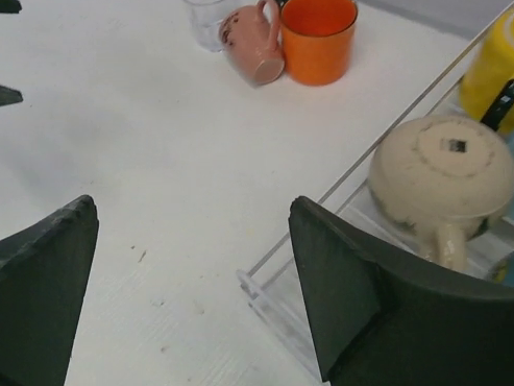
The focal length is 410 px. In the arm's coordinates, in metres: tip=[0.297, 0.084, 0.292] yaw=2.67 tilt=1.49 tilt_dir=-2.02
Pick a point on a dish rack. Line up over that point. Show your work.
Dish rack: pixel (271, 284)
Spot straight below the gripper: (257, 343)
Error right in the picture ≈ 0.017 m
Error up in the picture ≈ 0.053 m
Picture right, in the arm's axes = (cos(yaw), sin(yaw)) = (cos(2.67), sin(2.67)) = (-0.891, 0.454)
Picture up, in the arm's axes = (-sin(yaw), cos(yaw)) = (-0.454, -0.891)
Move = error right × picture right + error up × picture up = 0.017 × (-0.891, 0.454) + 0.053 × (-0.454, -0.891) = (-0.039, -0.040) m
New position = tip + move = (0.297, 0.084) + (-0.039, -0.040) = (0.258, 0.044) m
Length of the move = √((-0.039)² + (-0.040)²) = 0.056 m
Already lined up (within 0.02 m)? 0.056 ≥ 0.02, so no
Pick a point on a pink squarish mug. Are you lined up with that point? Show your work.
Pink squarish mug: pixel (248, 35)
Spot straight below the gripper: (257, 343)
Error right in the picture ≈ 0.020 m (measured parallel to the ground, though from here the point appears left of the landing spot)
Error up in the picture ≈ 0.344 m
Picture right, in the arm's axes = (cos(yaw), sin(yaw)) = (cos(2.67), sin(2.67)) = (-0.891, 0.454)
Picture up, in the arm's axes = (-sin(yaw), cos(yaw)) = (-0.454, -0.891)
Move = error right × picture right + error up × picture up = 0.020 × (-0.891, 0.454) + 0.344 × (-0.454, -0.891) = (-0.174, -0.297) m
New position = tip + move = (0.297, 0.084) + (-0.174, -0.297) = (0.123, -0.213) m
Length of the move = √((-0.174)² + (-0.297)²) = 0.344 m
Lined up (within 0.02 m)? 0.344 ≥ 0.02, so no
